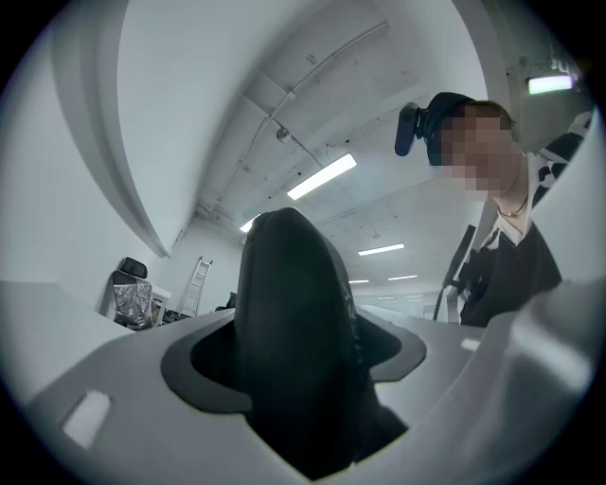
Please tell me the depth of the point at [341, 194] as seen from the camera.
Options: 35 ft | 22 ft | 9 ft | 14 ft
9 ft

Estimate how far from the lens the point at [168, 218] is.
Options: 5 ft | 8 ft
5 ft

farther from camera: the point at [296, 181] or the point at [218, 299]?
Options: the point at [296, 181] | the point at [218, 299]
the point at [218, 299]

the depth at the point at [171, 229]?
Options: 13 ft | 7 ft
7 ft

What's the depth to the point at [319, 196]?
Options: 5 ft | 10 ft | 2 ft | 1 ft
10 ft

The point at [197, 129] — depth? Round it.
3 ft

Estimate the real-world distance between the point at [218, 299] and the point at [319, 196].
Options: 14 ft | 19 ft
14 ft

